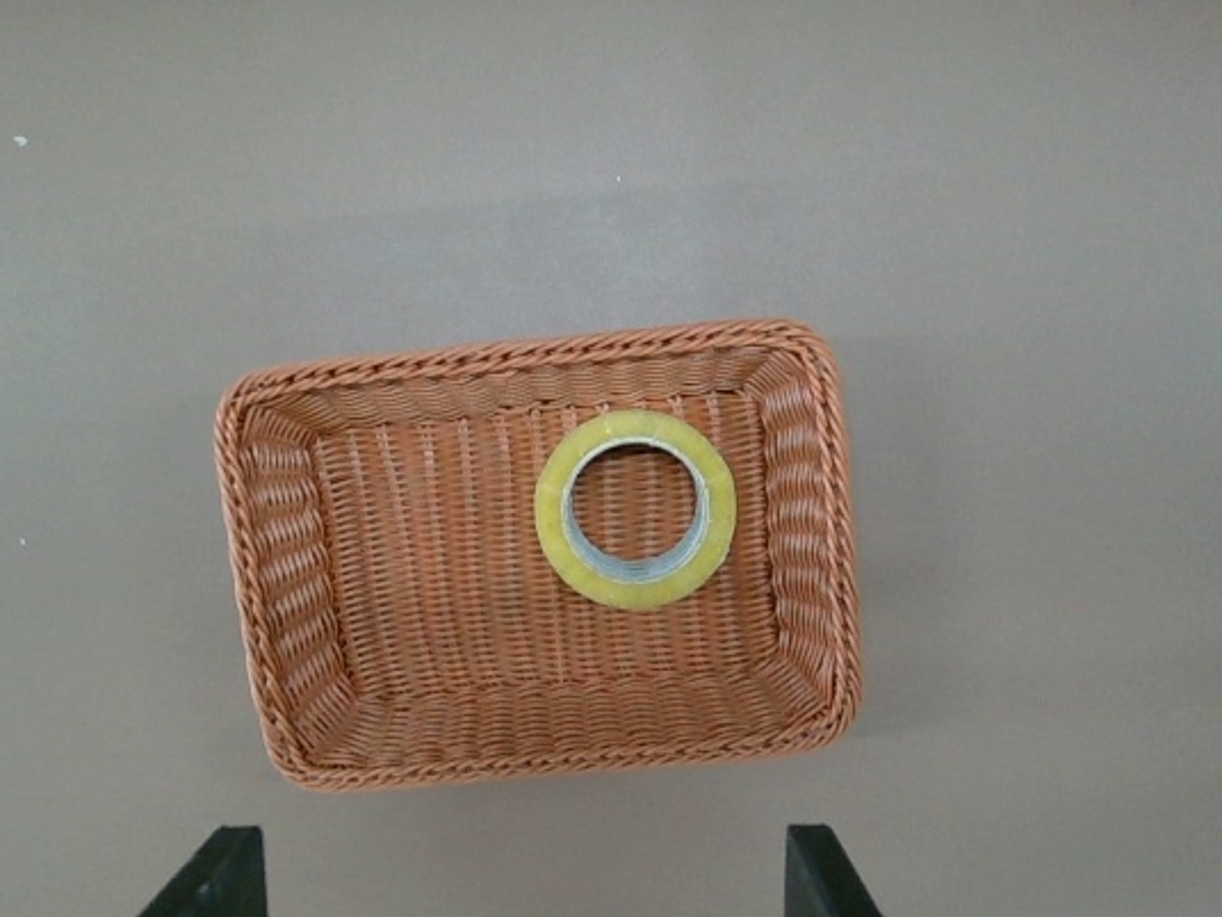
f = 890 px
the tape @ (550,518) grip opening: 4.4 inches
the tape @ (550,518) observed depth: 19.3 inches
